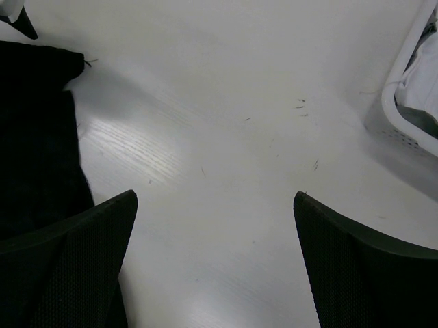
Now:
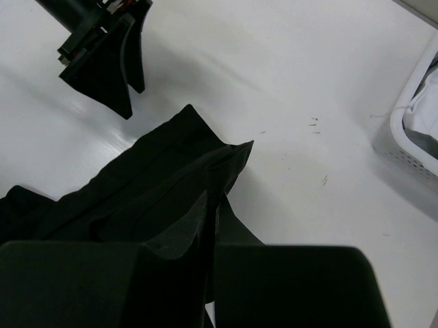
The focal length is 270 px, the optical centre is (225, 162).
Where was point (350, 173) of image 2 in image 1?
[341, 155]
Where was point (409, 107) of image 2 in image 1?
[401, 82]
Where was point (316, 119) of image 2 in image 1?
[303, 100]
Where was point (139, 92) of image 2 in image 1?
moved
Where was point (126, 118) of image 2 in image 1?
moved
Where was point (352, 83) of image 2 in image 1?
[339, 59]
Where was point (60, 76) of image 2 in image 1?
moved
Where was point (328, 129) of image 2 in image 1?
[316, 110]
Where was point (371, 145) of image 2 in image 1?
[362, 125]
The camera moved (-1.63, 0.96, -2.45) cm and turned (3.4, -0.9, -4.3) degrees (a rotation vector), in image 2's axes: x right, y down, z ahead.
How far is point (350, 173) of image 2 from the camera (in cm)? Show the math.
Same point in image 1: (341, 155)
Lens distortion: small
With the camera's turn undone = (341, 155) rotated by (-3.4, 0.9, 4.3) degrees = (346, 180)
Shift in y = 180 - 173 = 7 px, too small to triangulate
Depth by eye ≈ 41.0 cm
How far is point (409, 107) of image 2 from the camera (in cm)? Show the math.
Same point in image 1: (401, 82)
Lens distortion: small
With the camera's turn undone = (401, 82) rotated by (-3.4, 0.9, 4.3) degrees = (409, 112)
Shift in y = 112 - 107 = 5 px, too small to triangulate
Depth by eye ≈ 33.2 cm
